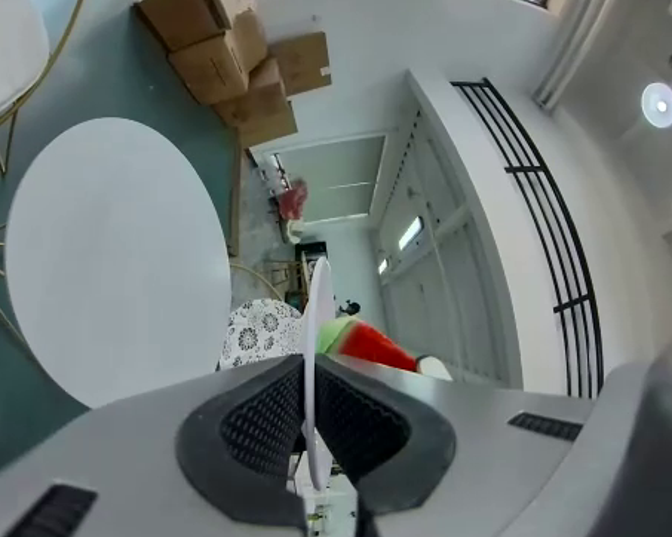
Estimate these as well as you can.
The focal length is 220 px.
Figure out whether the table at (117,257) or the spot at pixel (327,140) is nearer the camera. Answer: The table at (117,257)
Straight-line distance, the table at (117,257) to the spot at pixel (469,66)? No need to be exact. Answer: 3.9 metres
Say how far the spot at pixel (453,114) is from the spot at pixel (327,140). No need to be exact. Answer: 2.0 metres
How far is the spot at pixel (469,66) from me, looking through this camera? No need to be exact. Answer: 2.1 metres
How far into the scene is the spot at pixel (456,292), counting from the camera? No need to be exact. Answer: 3.0 metres
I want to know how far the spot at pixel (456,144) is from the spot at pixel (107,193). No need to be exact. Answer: 2.6 metres
